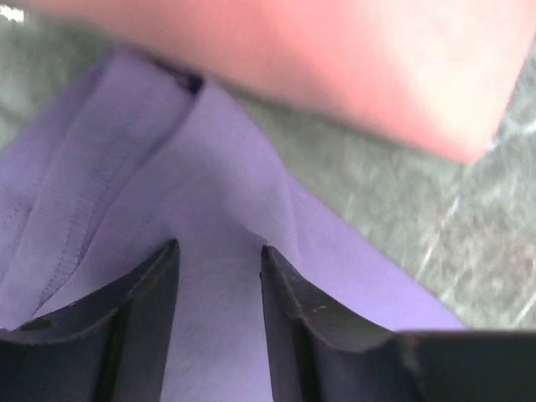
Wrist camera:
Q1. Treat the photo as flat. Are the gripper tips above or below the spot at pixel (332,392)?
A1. above

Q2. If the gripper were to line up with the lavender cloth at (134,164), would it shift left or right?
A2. left

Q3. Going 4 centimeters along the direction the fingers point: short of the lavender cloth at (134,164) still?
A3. no

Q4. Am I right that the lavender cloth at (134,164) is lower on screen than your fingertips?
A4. no

